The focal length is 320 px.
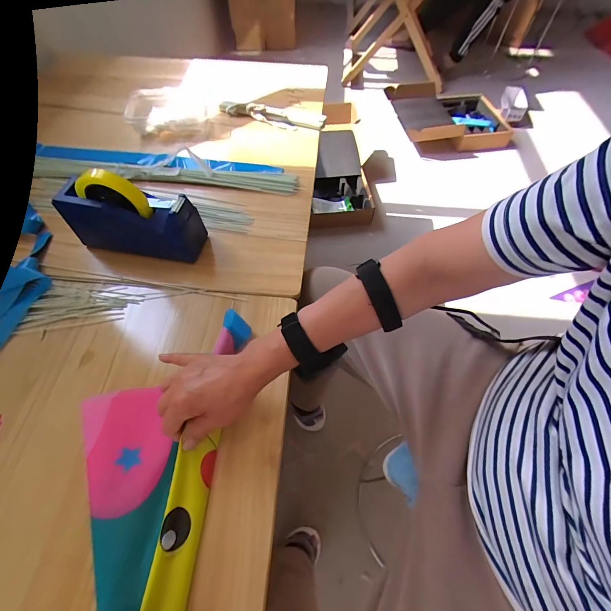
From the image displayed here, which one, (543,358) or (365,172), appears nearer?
(543,358)

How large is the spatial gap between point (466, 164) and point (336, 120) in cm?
62.7

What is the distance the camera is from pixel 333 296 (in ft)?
1.092

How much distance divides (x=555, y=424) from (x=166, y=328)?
18.83 inches

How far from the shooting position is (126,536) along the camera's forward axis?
0.336 metres

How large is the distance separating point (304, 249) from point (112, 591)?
48.6 cm

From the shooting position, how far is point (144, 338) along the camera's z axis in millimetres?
466

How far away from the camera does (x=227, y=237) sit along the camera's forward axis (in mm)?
568

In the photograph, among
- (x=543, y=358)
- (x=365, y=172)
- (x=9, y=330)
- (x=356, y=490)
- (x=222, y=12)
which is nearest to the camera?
(x=543, y=358)

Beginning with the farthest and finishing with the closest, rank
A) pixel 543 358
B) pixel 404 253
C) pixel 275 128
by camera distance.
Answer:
pixel 275 128, pixel 543 358, pixel 404 253

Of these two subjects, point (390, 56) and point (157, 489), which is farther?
point (390, 56)

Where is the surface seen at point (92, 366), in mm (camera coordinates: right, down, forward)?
(-298, 86, 445)

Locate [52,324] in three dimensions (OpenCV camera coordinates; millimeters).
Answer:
(-378, 28, 475)

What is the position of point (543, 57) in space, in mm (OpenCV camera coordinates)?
(1288, -1344, 1722)

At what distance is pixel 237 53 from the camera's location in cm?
229.0

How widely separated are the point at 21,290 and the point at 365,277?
20.42 inches

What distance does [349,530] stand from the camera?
2.545 ft

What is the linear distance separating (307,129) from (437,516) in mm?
754

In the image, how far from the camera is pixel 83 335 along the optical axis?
46.7cm

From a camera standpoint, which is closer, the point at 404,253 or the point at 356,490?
the point at 404,253

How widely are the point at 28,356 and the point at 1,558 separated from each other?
23.6 cm

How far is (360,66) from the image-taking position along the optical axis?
1.616 metres

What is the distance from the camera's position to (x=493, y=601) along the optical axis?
31.0cm
